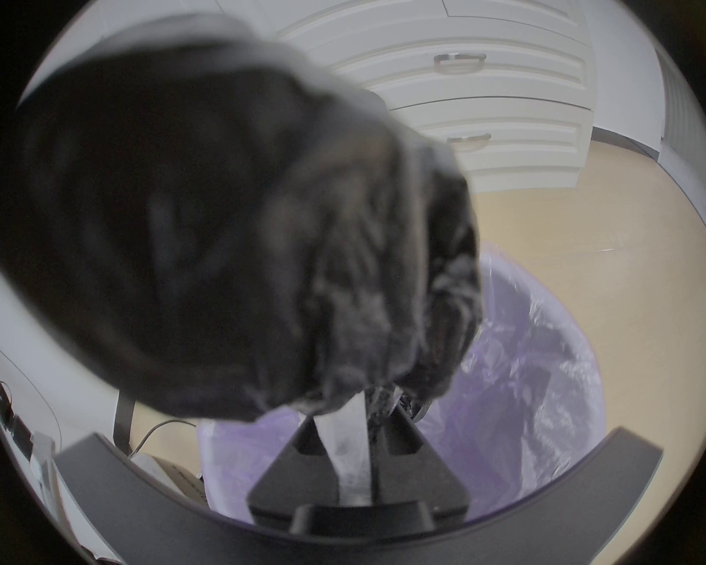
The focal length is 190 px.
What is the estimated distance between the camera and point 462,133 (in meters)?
0.330

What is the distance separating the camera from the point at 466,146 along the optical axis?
0.351m

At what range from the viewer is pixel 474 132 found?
320mm

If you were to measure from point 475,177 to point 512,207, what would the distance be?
0.408ft

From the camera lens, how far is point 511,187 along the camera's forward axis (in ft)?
1.339

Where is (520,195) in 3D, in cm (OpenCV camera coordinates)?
(46.9, -24.6, 39.6)

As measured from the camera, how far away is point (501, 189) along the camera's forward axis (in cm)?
42.5

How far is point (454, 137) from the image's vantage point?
343 millimetres

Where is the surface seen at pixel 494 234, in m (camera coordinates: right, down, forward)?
(0.321, -0.110, 0.365)

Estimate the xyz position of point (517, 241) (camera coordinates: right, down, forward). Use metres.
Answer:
(0.361, -0.091, 0.334)

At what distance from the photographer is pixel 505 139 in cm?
30.9

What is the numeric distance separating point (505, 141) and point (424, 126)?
207 mm

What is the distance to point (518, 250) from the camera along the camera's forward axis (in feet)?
1.060

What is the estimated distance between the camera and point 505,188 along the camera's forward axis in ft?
1.371
